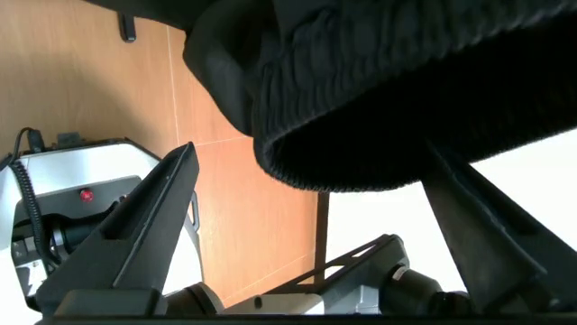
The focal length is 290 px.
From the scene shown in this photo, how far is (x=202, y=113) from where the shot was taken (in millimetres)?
1168

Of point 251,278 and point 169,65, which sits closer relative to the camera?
point 169,65

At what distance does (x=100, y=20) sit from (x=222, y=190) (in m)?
0.76

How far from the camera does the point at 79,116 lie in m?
0.89

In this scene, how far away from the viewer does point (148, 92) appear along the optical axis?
3.324 ft

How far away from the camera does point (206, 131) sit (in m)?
1.20

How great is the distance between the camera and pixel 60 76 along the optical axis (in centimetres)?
84.1

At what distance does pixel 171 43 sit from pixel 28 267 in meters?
0.79

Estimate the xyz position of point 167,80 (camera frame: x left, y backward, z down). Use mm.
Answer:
(444, -1047, -306)

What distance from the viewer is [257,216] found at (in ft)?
4.90

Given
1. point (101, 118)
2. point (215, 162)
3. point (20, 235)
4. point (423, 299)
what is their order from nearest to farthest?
point (423, 299) < point (20, 235) < point (101, 118) < point (215, 162)

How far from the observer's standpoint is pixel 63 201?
0.72m

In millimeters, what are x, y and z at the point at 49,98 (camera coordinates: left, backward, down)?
(703, -834, -195)

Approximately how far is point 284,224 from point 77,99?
1109 millimetres

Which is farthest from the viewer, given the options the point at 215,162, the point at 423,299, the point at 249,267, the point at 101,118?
the point at 249,267

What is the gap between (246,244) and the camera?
1.49m

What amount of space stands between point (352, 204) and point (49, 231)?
4.130ft

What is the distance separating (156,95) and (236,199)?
582mm

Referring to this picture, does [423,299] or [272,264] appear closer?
[423,299]

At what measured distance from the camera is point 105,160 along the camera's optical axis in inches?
29.97

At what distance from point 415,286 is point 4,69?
1.09 meters

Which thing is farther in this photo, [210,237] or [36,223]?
[210,237]

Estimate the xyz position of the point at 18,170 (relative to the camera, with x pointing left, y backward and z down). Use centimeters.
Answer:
(61.2, -64.4, 0.9)
